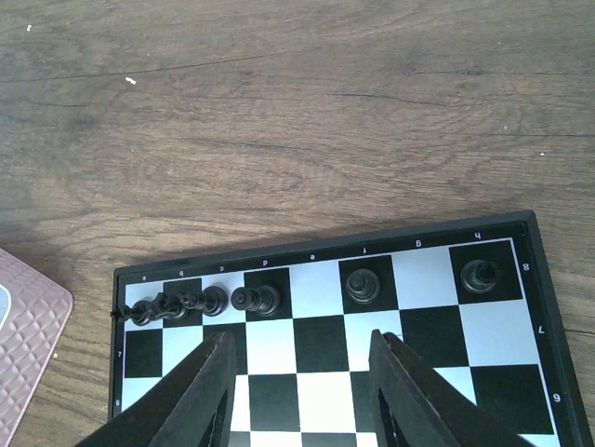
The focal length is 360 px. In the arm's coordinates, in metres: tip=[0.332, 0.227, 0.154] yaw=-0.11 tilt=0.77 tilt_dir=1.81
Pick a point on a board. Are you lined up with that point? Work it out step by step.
Board: pixel (495, 342)
Spot straight below the gripper: (366, 339)
Offset right in the image ≈ 0.066 m
Offset up in the image ≈ -0.001 m
Image right, in the arm's axes = (cos(yaw), sin(yaw)) = (cos(-0.11), sin(-0.11)) = (0.994, -0.110)
Image up, in the arm's axes = (-sin(yaw), cos(yaw)) = (0.110, 0.994)
Move = offset right × image right + offset up × image up = 0.066 × (0.994, -0.110) + (-0.001) × (0.110, 0.994) = (0.065, -0.008) m
New position = tip + move = (0.332, 0.227) + (0.065, -0.008) = (0.397, 0.219) m
Distance to move = √(0.065² + (-0.008)²) = 0.065 m
Lined up (within 0.02 m)? 0.065 ≥ 0.02, so no
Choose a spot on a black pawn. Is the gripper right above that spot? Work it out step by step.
Black pawn: pixel (363, 284)
Spot straight below the gripper: (366, 339)
Offset right in the image ≈ 0.001 m
Offset up in the image ≈ 0.030 m
Image right, in the arm's axes = (cos(yaw), sin(yaw)) = (cos(-0.11), sin(-0.11)) = (0.994, -0.110)
Image up, in the arm's axes = (-sin(yaw), cos(yaw)) = (0.110, 0.994)
Move = offset right × image right + offset up × image up = 0.001 × (0.994, -0.110) + 0.030 × (0.110, 0.994) = (0.004, 0.030) m
New position = tip + move = (0.332, 0.227) + (0.004, 0.030) = (0.336, 0.257) m
Distance to move = √(0.004² + 0.030²) = 0.030 m
Lined up (within 0.02 m)? 0.030 ≥ 0.02, so no
